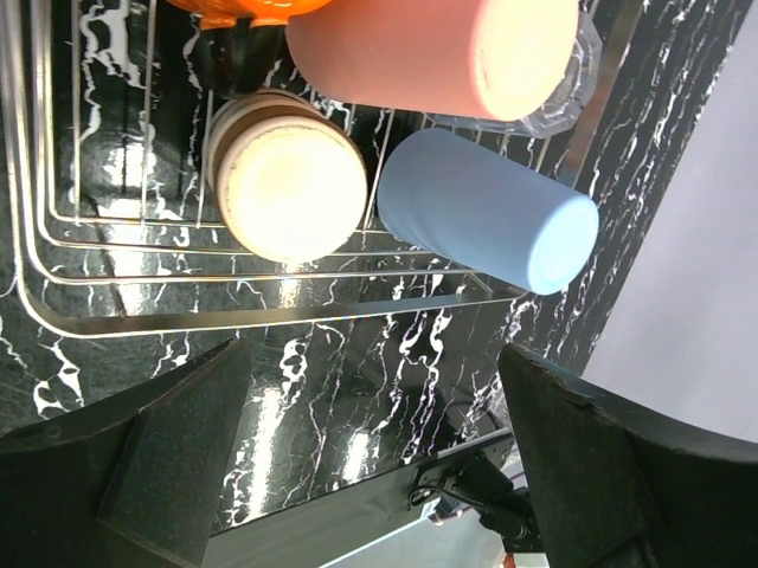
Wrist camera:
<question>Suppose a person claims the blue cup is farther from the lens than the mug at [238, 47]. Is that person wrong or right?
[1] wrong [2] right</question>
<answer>[2]</answer>
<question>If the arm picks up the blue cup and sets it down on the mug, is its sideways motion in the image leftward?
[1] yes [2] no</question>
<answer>[1]</answer>
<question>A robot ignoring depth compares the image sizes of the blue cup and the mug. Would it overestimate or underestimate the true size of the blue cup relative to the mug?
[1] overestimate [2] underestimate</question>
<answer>[2]</answer>
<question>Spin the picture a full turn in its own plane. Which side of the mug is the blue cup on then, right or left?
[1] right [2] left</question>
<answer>[1]</answer>
